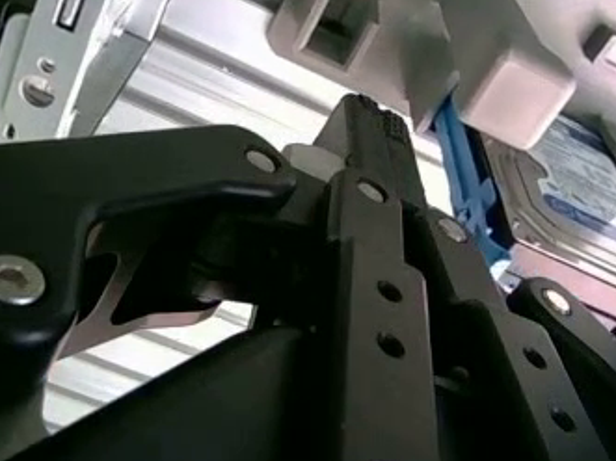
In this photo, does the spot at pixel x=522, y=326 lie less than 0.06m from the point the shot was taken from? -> No.
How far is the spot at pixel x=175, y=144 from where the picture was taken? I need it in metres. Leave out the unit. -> 0.11
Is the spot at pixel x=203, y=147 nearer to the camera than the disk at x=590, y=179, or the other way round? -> spot at pixel x=203, y=147
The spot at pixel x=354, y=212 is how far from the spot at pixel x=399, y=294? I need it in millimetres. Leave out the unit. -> 20
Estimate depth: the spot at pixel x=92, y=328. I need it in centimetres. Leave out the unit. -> 10
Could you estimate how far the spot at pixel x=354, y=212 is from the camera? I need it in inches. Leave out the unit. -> 4
